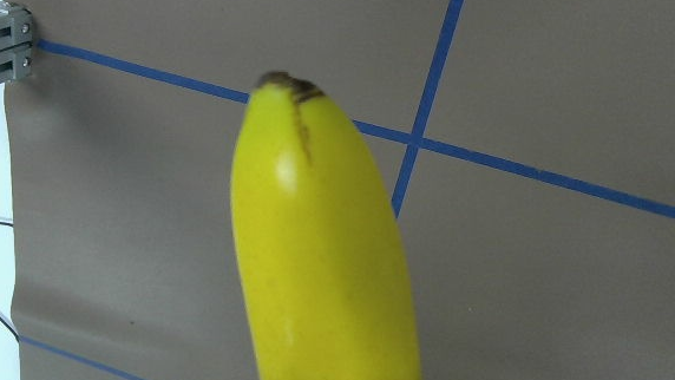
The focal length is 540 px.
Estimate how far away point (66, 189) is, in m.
0.578
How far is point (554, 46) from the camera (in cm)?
41.4
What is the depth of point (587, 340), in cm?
49.6
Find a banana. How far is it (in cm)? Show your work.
Position in the image: (325, 277)
Edges: (238, 257), (398, 230)
Size in the image = √((398 - 238)² + (257 - 230)²) = 162 px
Actual size ≈ 4.2 cm
Distance from the camera = focal length · actual size / size in the image = 540 · 4.2 / 162 = 14.0 cm
